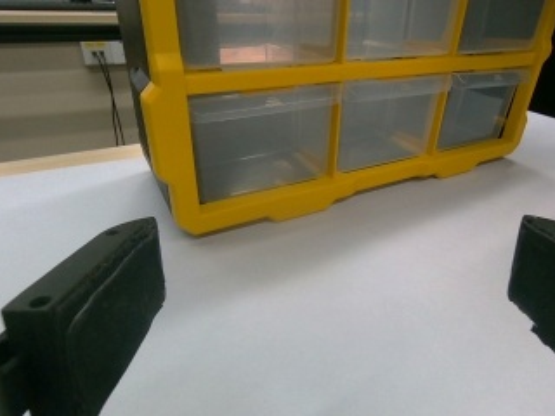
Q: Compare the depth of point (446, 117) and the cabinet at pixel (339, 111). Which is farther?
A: point (446, 117)
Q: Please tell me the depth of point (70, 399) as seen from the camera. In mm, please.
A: 64 mm
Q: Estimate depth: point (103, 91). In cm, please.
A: 159.8 cm
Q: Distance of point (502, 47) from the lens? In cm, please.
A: 35.2 cm
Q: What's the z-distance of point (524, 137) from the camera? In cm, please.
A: 49.7 cm
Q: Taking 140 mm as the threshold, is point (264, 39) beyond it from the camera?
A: yes
